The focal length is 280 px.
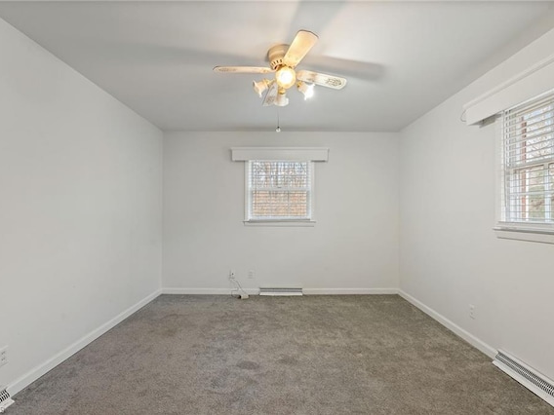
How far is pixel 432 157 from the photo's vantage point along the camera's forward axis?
3202 millimetres

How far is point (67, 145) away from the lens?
226 cm

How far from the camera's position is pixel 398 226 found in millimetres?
4059

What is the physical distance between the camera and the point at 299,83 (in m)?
2.11

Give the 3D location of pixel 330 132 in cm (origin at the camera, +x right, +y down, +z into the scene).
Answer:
(77, -109, 406)

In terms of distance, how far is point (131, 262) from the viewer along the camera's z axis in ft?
10.7

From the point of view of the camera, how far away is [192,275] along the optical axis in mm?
4023

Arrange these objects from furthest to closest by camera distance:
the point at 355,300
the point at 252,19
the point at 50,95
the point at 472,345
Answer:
the point at 355,300 > the point at 472,345 > the point at 50,95 > the point at 252,19

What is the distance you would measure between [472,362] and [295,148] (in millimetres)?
3024

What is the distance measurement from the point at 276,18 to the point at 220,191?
268 centimetres

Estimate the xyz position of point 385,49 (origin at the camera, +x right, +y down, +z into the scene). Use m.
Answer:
(0.78, -1.13, 1.99)

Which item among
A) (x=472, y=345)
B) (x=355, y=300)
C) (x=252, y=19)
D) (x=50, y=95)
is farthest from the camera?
(x=355, y=300)

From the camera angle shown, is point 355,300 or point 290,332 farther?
point 355,300

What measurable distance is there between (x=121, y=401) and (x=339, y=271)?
2989 millimetres

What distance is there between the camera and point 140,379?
197cm

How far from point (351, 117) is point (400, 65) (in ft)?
4.01

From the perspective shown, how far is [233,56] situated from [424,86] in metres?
1.76

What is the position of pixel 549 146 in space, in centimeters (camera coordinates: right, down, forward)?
(185, -41, 190)

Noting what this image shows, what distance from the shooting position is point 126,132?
123 inches

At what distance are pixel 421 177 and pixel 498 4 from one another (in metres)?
2.10

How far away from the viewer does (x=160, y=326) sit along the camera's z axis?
2873mm

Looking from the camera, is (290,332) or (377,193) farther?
(377,193)

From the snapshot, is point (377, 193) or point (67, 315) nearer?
point (67, 315)
